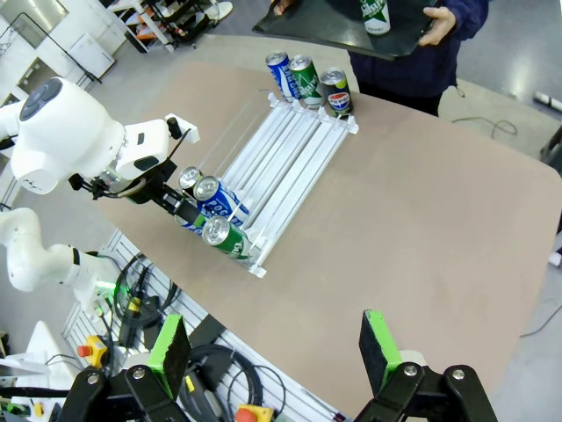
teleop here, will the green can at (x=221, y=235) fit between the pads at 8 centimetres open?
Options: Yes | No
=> Yes
